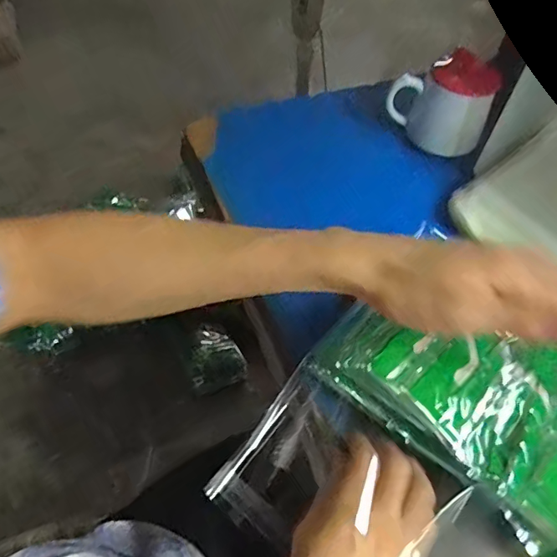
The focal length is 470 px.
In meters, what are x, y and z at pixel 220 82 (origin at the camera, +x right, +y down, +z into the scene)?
(-0.228, -0.770, 1.841)

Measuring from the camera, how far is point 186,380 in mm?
1129

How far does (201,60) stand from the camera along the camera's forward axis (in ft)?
5.929

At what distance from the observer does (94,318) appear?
33.4 centimetres

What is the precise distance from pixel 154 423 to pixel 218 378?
18.1cm

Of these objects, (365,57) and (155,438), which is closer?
(155,438)

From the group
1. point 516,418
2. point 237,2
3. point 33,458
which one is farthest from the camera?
point 237,2

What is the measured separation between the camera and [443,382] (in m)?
0.348

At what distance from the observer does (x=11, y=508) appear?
40.49 inches

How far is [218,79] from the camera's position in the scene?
72.35 inches

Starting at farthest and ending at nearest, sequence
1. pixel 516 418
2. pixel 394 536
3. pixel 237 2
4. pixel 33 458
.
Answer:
1. pixel 237 2
2. pixel 33 458
3. pixel 516 418
4. pixel 394 536

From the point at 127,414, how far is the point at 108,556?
660mm

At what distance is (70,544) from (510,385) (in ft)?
1.459

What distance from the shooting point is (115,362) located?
1.106 m

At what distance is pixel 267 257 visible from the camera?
295 millimetres

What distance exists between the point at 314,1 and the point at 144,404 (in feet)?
3.298

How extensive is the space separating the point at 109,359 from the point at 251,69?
4.082 feet

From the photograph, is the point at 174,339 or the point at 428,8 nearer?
the point at 174,339

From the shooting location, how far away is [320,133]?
600mm

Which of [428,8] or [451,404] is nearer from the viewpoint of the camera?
[451,404]

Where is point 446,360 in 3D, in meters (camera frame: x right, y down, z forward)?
(0.127, 0.062, 0.356)

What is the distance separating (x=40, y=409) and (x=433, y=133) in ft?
3.332

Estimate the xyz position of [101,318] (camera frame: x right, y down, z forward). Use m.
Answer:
(-0.126, 0.028, 0.334)
